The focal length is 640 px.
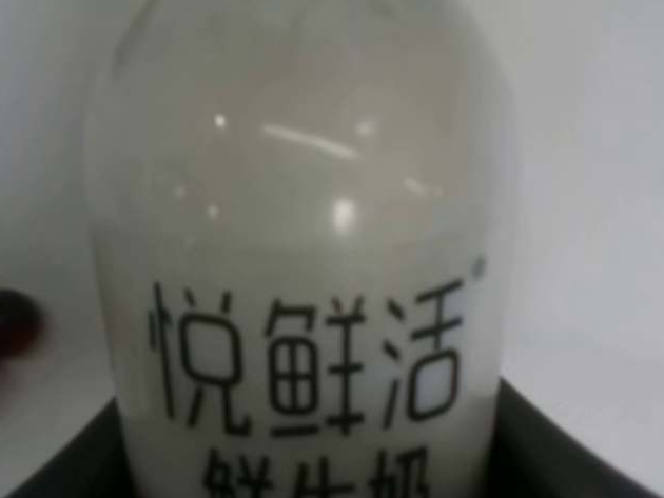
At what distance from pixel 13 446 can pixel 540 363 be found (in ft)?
0.485

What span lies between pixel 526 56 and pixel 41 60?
140 millimetres

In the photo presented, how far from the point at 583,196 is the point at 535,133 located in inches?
0.90

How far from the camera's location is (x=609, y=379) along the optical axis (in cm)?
18.4

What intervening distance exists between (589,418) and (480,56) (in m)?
0.106

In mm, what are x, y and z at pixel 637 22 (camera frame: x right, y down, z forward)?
(90, -67, 193)

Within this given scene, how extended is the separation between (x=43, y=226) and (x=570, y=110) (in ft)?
0.507

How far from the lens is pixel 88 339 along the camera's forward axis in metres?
0.182

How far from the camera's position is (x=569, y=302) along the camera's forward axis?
0.608 ft

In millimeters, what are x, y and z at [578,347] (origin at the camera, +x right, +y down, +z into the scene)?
(70, 28, 184)

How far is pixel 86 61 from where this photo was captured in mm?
189

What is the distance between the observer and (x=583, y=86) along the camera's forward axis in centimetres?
19.1

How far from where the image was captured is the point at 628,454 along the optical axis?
0.597ft

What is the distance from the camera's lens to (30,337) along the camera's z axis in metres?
0.182

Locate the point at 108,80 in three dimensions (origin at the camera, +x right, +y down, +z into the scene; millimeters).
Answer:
(-59, -44, 173)

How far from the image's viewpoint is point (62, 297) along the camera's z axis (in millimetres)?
183

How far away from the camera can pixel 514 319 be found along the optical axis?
184 millimetres
